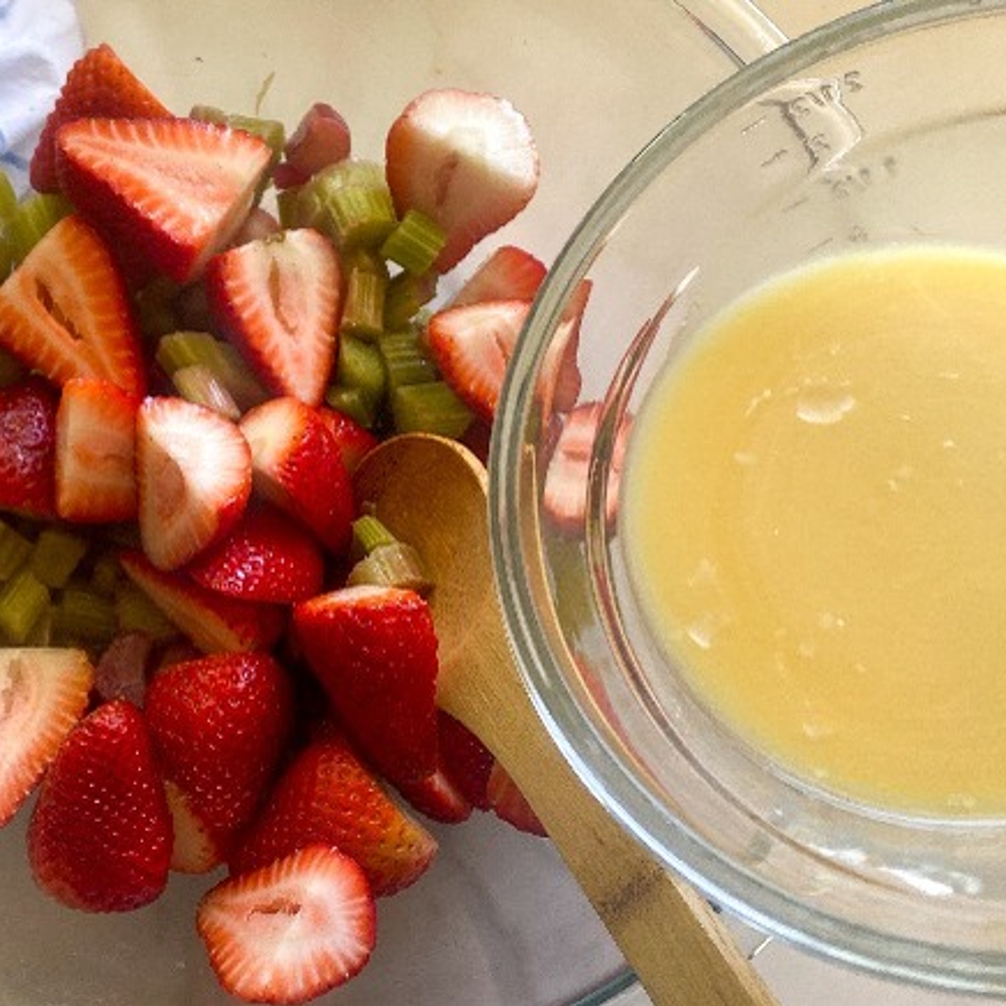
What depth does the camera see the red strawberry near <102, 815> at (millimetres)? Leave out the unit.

477

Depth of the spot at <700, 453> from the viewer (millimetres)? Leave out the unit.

480

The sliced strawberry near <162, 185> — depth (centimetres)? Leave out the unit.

49.7

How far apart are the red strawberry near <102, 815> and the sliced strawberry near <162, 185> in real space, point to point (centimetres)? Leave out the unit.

10.9

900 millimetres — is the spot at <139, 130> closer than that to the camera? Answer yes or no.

Yes

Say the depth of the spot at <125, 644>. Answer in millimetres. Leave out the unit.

499

